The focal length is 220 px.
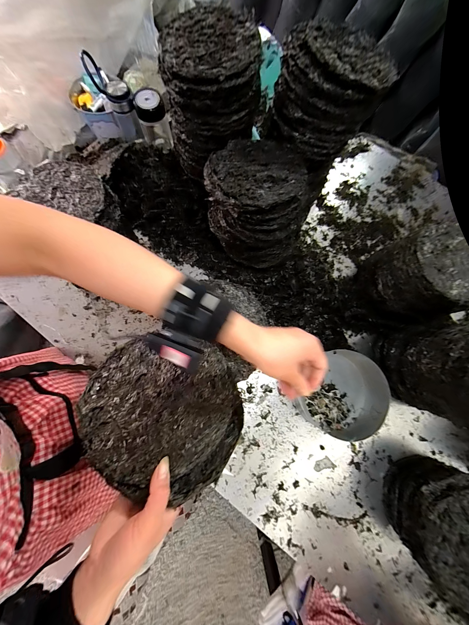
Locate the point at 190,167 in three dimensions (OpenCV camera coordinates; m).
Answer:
(-0.120, -0.392, 0.583)

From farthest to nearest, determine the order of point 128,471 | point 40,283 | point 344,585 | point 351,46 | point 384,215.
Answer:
1. point 384,215
2. point 40,283
3. point 344,585
4. point 351,46
5. point 128,471

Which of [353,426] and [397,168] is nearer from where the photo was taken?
[353,426]

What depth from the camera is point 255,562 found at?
1047 millimetres

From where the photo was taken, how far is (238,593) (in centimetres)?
102.0

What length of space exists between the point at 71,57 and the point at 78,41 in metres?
0.047

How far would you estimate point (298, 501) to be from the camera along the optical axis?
0.517 m

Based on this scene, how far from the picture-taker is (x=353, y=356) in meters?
0.517

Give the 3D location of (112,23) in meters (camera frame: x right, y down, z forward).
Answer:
(-0.341, -0.804, 0.600)

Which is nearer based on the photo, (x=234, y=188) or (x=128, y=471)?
(x=128, y=471)

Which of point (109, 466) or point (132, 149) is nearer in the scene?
point (109, 466)

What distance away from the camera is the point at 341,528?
0.507 meters

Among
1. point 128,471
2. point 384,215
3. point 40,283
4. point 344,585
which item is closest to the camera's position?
point 128,471

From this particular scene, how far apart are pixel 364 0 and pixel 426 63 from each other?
0.424 metres

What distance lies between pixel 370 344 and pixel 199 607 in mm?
1455

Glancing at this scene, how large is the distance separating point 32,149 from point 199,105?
65.1 centimetres

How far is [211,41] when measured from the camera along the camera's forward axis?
0.420 meters

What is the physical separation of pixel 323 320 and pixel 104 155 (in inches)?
30.66

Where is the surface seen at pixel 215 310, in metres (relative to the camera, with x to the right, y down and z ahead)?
(-0.020, -0.002, 0.234)

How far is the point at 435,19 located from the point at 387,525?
1.826 m

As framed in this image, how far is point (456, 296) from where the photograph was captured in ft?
1.402

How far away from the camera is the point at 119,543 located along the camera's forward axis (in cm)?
21.4

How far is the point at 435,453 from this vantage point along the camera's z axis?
55.0 centimetres
